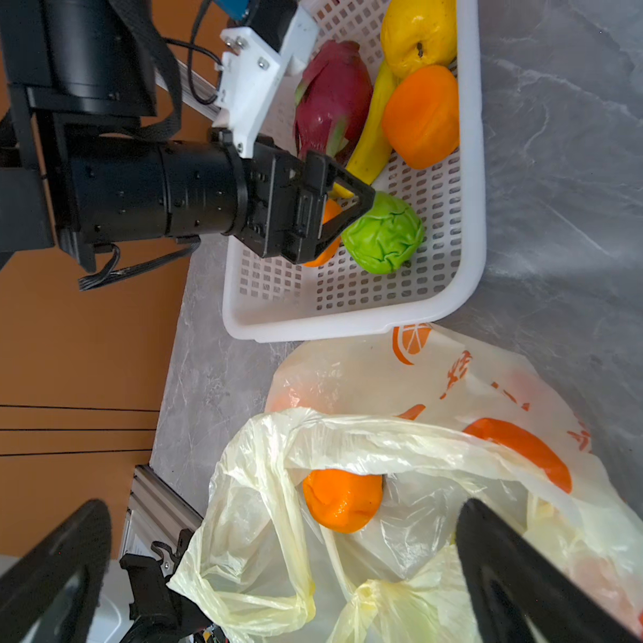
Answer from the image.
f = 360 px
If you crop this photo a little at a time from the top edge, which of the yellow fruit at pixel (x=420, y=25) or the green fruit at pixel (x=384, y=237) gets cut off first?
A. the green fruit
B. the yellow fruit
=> B.
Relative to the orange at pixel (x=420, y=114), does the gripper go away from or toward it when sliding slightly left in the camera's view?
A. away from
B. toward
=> A.
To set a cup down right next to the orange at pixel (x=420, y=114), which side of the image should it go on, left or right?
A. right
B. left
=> A.
